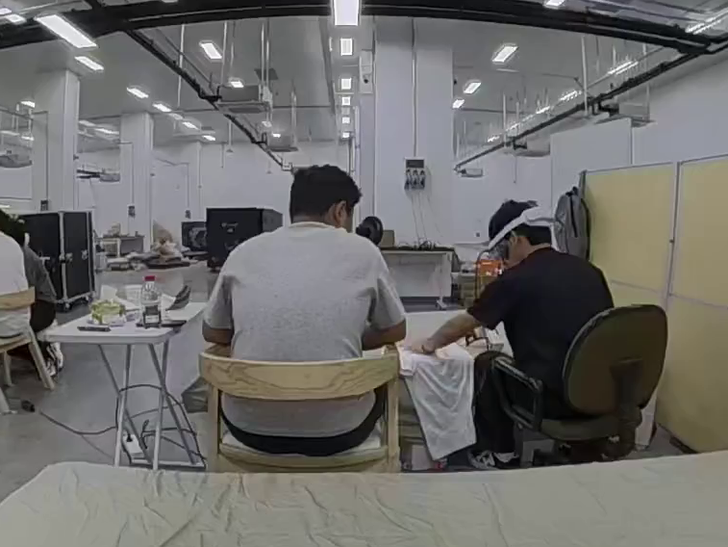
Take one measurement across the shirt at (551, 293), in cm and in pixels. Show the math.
True size ≈ 41.1 cm
Edges: (511, 352), (577, 257)
Size in pixels = √((577 − 511)² + (352 − 257)²) = 116 px
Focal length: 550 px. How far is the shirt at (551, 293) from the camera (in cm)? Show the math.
Distance = focal length × true size ÷ size in pixels = 550 × 41.1 ÷ 116 = 194.9 cm
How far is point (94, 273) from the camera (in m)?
6.967
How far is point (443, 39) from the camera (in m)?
6.561
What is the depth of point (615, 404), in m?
1.678
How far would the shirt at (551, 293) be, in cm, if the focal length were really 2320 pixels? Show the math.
Distance = focal length × true size ÷ size in pixels = 2320 × 41.1 ÷ 116 = 822.0 cm
